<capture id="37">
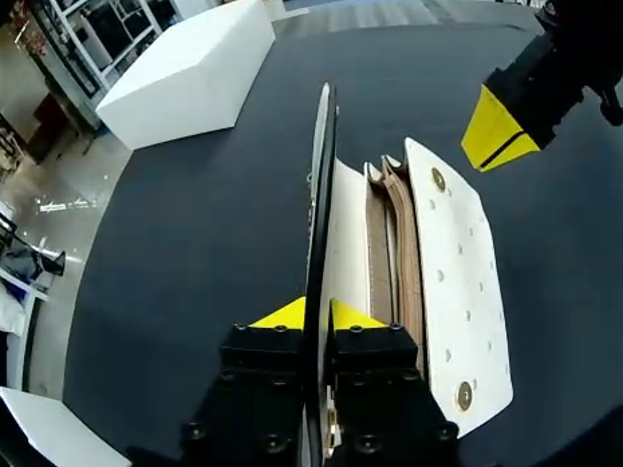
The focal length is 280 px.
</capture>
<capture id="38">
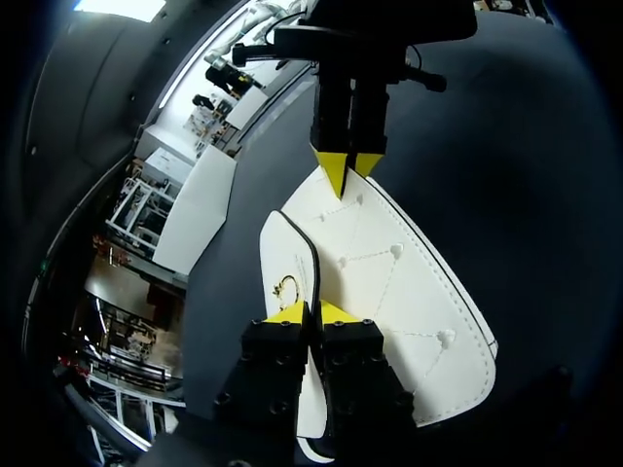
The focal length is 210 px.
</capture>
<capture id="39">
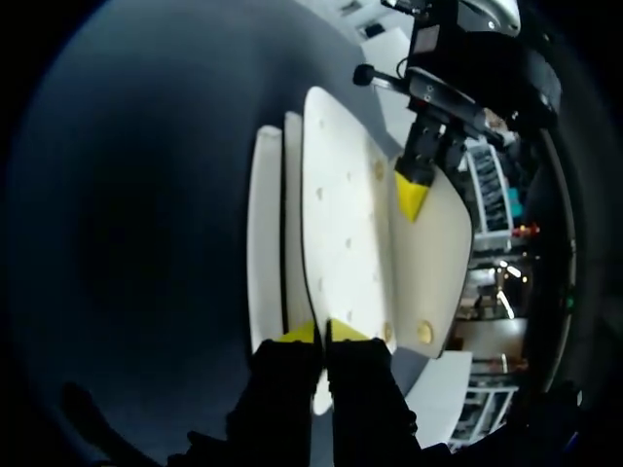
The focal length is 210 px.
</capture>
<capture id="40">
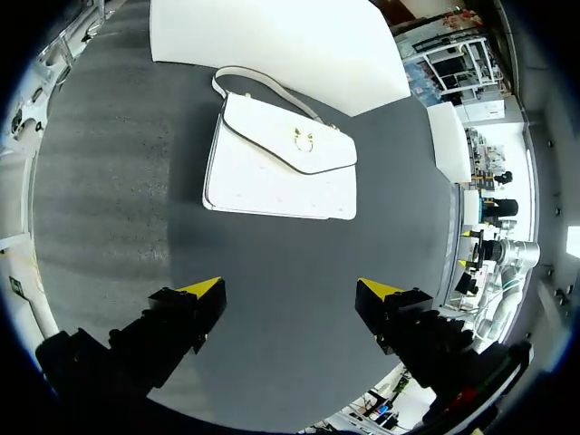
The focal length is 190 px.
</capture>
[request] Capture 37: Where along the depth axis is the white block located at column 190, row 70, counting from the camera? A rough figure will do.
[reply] Roughly 374 mm.
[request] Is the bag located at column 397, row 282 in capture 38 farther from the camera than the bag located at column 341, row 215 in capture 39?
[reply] No.
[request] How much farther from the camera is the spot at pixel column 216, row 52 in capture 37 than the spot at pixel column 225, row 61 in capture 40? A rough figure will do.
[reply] 211 mm.
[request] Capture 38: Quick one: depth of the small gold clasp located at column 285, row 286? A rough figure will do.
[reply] Roughly 151 mm.
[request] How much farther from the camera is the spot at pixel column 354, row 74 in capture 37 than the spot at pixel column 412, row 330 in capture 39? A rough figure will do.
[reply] 316 mm.
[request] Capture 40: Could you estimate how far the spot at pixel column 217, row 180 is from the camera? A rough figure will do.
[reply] Roughly 168 mm.
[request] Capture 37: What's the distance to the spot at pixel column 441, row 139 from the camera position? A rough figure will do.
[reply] Roughly 357 mm.
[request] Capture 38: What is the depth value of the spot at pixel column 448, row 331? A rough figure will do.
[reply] Roughly 65 mm.
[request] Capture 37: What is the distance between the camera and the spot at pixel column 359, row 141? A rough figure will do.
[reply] Roughly 391 mm.
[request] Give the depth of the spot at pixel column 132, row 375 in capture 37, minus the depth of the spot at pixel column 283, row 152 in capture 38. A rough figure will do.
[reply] -138 mm.
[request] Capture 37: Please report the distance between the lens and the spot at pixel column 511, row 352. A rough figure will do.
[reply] Roughly 221 mm.
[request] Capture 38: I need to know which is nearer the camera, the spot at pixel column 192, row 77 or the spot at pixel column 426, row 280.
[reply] The spot at pixel column 426, row 280.
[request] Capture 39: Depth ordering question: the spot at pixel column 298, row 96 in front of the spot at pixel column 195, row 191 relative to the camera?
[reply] No.
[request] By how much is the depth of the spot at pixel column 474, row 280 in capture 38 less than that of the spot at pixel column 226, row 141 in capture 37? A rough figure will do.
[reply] 365 mm.
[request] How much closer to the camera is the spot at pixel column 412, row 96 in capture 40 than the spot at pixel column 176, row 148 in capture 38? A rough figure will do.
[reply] 3471 mm.
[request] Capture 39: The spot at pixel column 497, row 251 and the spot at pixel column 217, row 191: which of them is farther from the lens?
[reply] The spot at pixel column 497, row 251.
